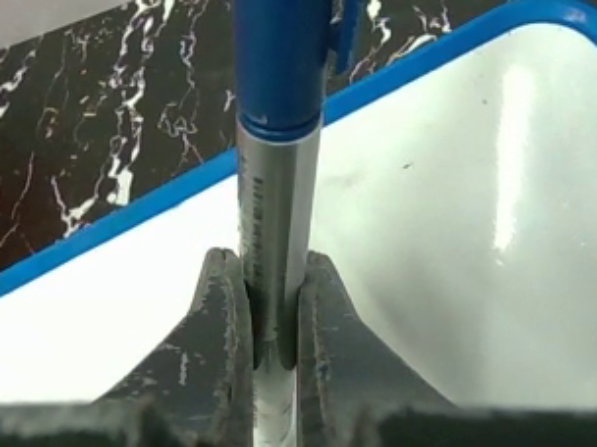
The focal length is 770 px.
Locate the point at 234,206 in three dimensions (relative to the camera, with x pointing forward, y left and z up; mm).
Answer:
(202, 17, 5)

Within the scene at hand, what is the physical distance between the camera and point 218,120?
45.7 cm

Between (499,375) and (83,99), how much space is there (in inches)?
16.57

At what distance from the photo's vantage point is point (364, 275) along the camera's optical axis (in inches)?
7.67

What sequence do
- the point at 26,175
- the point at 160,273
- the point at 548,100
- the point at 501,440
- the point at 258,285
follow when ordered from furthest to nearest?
1. the point at 26,175
2. the point at 160,273
3. the point at 548,100
4. the point at 258,285
5. the point at 501,440

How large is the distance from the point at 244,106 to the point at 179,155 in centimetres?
37.4

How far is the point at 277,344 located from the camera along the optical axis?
0.130 meters

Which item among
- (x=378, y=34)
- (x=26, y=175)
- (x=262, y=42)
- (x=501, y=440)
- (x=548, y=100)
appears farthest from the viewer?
(x=26, y=175)

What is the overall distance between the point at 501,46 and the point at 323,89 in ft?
0.338

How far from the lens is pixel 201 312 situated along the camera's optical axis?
111mm

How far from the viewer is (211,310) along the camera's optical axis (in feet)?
0.368

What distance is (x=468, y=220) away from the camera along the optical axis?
18.7 cm

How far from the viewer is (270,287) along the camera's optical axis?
118mm

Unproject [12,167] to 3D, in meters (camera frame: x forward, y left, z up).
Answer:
(0.534, 0.200, 0.039)

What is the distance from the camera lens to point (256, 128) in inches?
3.59

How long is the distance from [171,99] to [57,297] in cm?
29.0

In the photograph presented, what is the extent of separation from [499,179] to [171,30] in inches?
15.38

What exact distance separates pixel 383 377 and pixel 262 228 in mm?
29

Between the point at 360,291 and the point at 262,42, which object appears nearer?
the point at 262,42

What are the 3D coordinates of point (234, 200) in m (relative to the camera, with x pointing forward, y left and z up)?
(0.201, 0.017, 0.006)

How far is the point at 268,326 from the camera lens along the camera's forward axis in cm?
12.7

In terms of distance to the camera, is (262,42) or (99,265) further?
(99,265)

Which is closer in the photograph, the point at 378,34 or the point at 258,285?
the point at 258,285
